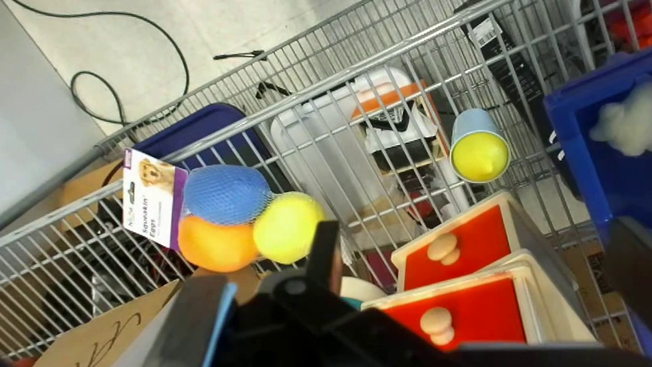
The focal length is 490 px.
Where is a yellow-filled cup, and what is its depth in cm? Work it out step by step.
Pixel: (479, 156)
Opposite edges: (451, 145), (508, 145)
Size in pixels = 508 - 451 = 57 px
Real size ~ 4.6 cm
Depth = focal length * real size / size in pixels = 490 * 4.6 / 57 = 39.5 cm
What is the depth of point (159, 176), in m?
0.502
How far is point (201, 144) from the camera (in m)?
0.503
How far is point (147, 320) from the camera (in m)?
0.536
